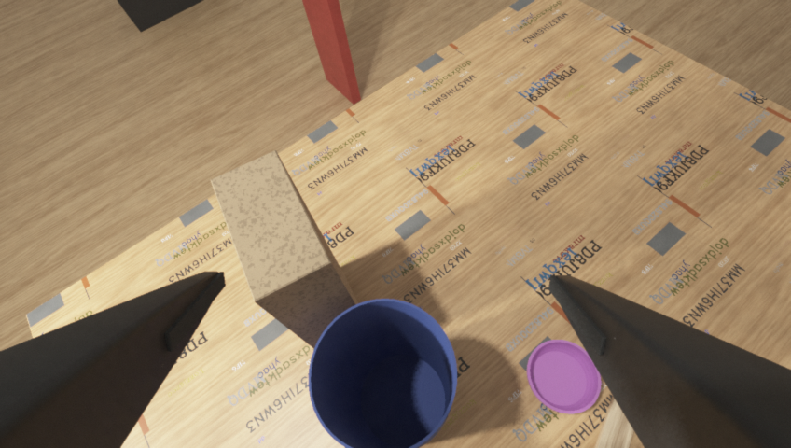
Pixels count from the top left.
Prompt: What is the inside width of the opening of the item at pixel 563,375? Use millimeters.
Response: 57

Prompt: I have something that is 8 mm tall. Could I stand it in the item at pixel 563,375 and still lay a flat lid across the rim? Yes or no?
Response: Yes

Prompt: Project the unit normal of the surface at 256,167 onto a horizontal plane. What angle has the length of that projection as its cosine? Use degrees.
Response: 90

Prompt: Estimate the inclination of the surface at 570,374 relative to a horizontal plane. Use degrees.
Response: 0

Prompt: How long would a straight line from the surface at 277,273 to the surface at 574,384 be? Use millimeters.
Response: 289

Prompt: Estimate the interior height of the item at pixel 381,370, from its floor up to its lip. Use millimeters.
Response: 155

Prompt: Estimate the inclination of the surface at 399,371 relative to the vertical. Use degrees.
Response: 90

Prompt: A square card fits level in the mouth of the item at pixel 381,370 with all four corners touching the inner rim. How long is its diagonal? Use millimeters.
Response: 85

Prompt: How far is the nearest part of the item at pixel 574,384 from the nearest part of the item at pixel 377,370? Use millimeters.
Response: 71

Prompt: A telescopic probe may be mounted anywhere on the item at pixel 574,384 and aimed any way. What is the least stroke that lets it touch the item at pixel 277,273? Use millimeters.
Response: 140

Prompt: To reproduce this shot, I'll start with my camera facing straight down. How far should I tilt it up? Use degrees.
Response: 29

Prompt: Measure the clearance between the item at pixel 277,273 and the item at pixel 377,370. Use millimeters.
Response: 12

